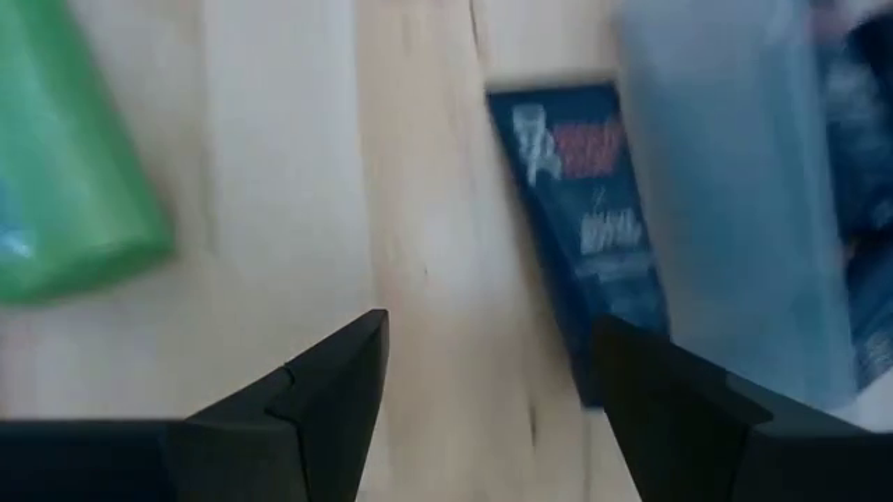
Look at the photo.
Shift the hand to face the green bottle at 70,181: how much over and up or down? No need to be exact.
Left 10 cm / up 4 cm.

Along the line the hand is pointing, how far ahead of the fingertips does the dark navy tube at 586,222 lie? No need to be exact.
3 cm.

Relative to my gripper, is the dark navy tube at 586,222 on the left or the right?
Right.

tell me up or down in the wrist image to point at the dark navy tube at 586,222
Up.

